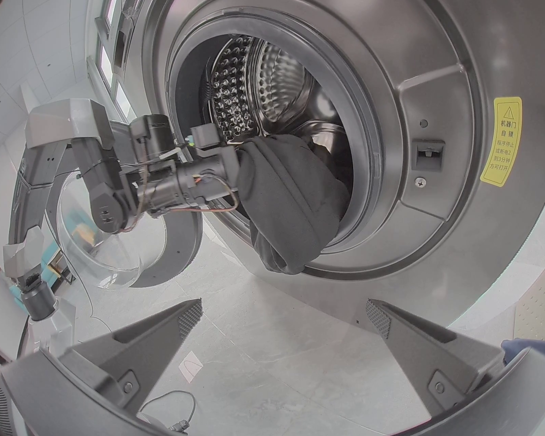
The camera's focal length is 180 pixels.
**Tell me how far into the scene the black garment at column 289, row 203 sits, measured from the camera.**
16.9 cm.

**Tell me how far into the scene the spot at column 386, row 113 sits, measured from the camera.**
8.8 cm.

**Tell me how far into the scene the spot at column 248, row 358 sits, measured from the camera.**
43.2 cm.

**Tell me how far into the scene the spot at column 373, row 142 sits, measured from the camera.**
10.5 cm.

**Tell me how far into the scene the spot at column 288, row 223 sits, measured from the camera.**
16.8 cm.

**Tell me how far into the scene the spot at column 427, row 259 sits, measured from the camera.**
13.0 cm.

